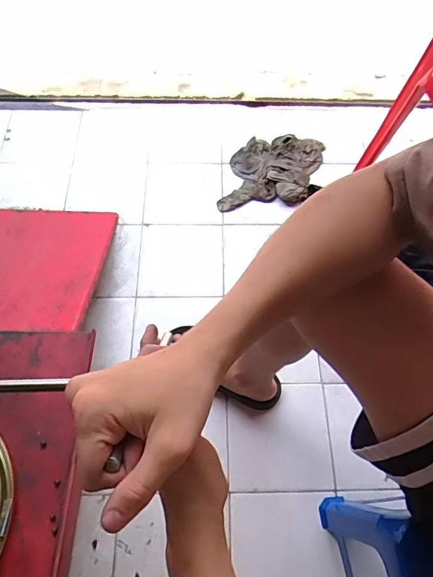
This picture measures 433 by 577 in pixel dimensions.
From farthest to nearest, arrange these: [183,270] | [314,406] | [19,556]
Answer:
[183,270]
[314,406]
[19,556]

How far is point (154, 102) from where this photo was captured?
1316 millimetres

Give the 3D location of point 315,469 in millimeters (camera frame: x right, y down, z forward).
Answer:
(189, 346, 814)

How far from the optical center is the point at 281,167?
110.9cm

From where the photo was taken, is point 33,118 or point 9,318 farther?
point 33,118

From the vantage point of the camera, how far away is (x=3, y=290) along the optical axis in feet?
2.776

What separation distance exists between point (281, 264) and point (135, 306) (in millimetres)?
688

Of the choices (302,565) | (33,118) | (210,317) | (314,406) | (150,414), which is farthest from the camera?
(33,118)

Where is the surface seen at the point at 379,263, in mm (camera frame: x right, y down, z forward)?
(142, -22, 368)

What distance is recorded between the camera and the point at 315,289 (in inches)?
13.90

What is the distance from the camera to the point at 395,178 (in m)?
0.335

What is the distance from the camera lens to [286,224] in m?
0.352

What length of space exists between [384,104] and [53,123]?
100.4 centimetres

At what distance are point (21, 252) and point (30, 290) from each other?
129 millimetres

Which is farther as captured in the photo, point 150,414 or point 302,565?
point 302,565

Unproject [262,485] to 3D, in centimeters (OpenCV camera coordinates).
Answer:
(8.7, 37.1, 80.0)

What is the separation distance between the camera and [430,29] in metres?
1.922

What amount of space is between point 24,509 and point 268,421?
48.4 cm

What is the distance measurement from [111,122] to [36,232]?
51.5 cm

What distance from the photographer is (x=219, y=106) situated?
52.15 inches

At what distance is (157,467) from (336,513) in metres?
0.611

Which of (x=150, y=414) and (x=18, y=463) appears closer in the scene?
(x=150, y=414)

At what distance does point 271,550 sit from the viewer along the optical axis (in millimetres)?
754
